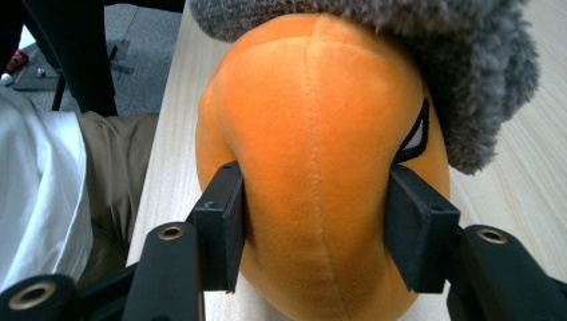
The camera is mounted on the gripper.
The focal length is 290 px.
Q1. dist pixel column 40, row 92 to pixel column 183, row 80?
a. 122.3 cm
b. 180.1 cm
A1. a.

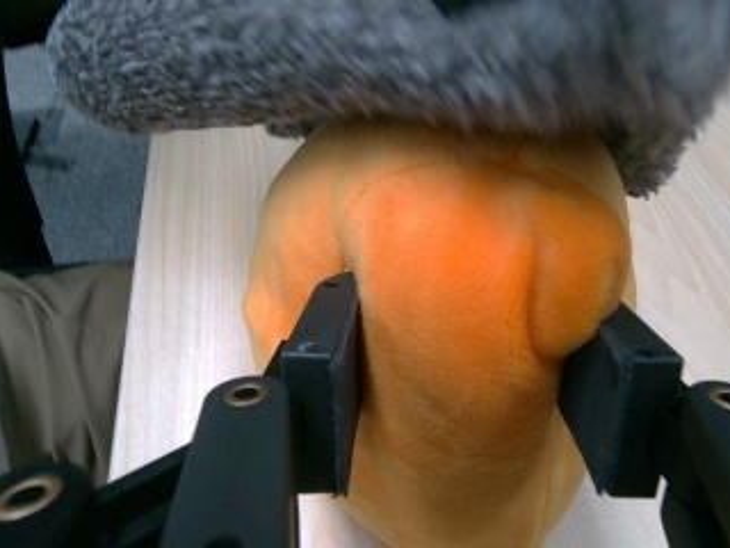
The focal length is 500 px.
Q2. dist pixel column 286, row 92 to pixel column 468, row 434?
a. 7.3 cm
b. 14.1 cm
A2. a.

